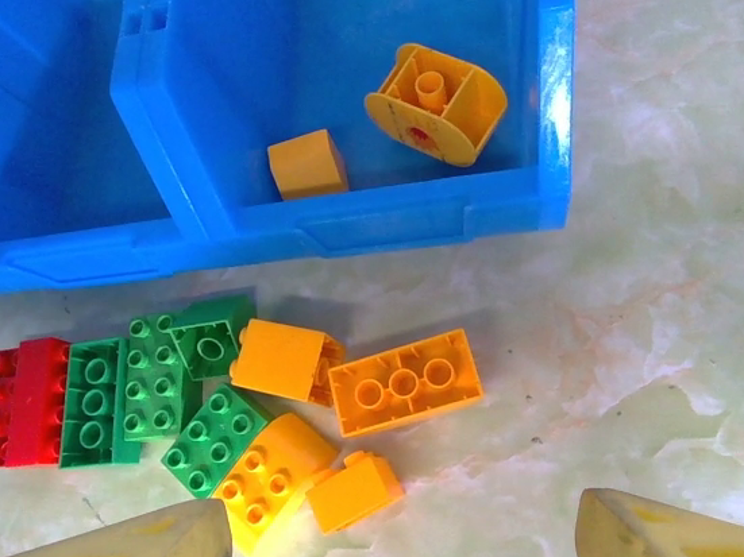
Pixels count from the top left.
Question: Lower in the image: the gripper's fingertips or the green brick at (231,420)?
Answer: the gripper's fingertips

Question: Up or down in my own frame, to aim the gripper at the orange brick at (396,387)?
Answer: down

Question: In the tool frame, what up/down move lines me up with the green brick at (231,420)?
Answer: 7.7 cm down

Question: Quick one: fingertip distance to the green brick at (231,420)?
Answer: about 17.3 cm

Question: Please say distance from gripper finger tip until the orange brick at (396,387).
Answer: about 14.2 cm

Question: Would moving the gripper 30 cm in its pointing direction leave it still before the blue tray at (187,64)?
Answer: no

